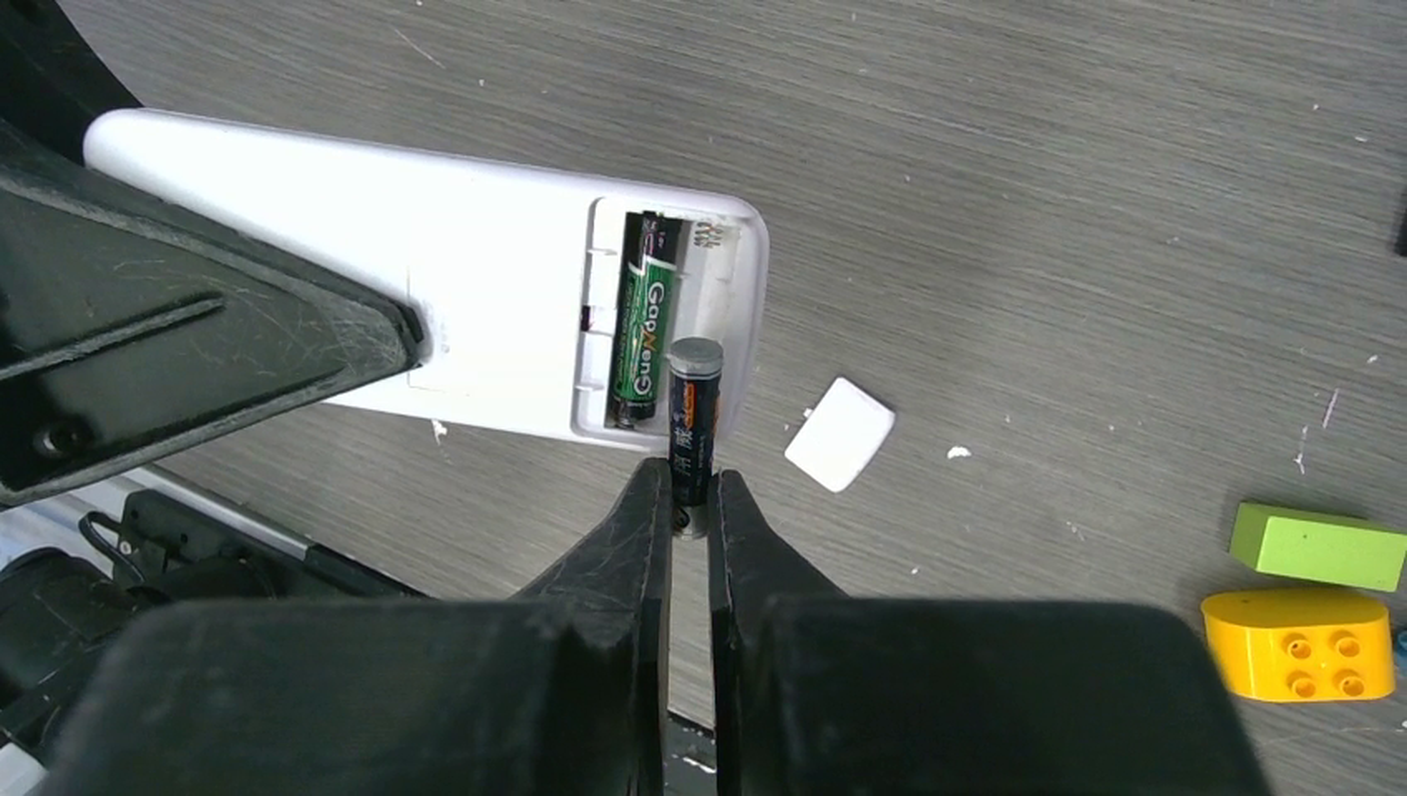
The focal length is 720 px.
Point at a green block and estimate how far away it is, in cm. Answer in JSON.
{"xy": [1326, 548], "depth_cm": 29.1}
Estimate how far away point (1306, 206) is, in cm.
29.8
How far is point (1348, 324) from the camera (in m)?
0.30
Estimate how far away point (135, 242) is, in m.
0.13
